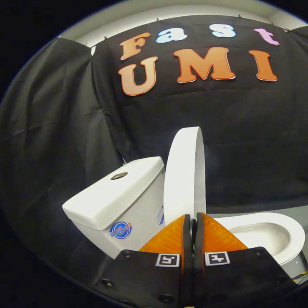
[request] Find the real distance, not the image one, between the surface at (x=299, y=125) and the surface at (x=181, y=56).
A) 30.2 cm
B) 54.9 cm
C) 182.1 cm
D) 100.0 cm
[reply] D
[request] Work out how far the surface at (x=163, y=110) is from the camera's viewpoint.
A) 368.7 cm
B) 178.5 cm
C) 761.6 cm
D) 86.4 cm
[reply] D
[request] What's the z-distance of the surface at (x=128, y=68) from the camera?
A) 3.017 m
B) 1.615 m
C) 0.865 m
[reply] C
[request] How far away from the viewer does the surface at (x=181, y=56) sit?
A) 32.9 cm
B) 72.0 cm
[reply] B
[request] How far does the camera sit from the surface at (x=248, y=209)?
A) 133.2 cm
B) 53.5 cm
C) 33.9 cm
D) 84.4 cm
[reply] D
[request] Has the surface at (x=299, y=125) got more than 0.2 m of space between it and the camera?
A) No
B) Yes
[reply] B
